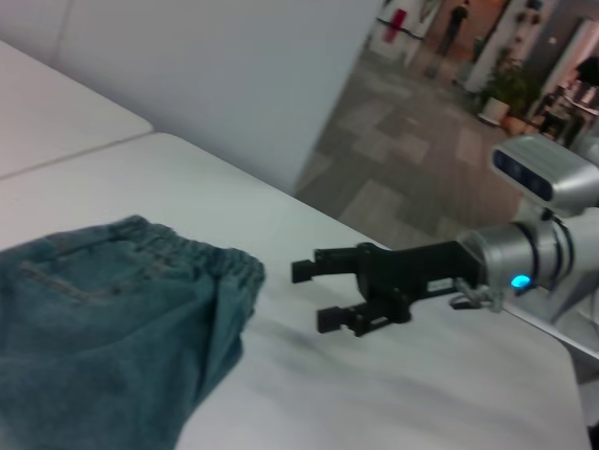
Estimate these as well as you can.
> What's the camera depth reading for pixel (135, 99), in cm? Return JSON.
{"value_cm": 87.9}
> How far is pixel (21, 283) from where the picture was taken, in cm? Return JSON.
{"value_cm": 43.6}
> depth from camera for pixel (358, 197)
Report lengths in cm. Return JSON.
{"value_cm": 289.4}
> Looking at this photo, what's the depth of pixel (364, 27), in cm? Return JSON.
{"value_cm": 77.4}
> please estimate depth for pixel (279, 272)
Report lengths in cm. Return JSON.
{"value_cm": 63.5}
